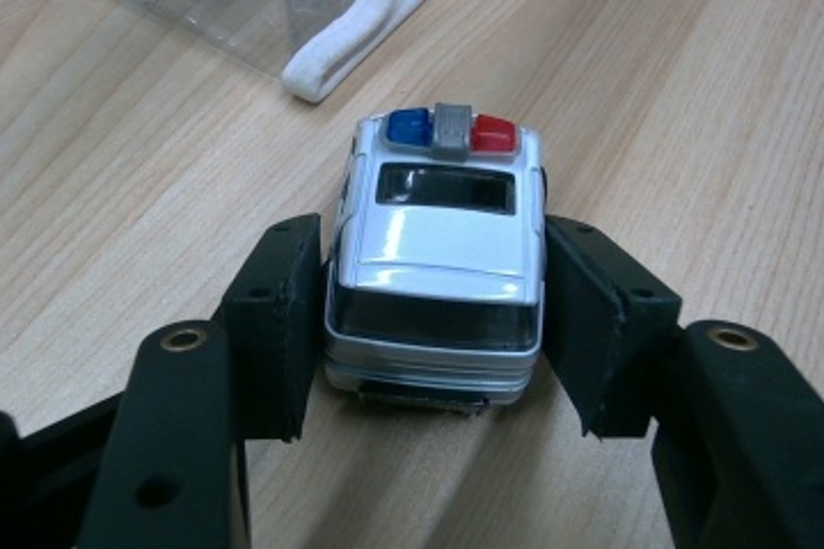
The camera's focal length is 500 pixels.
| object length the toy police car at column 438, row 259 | 5 cm |
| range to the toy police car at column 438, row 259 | 8 cm |
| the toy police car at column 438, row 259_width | 4 cm |
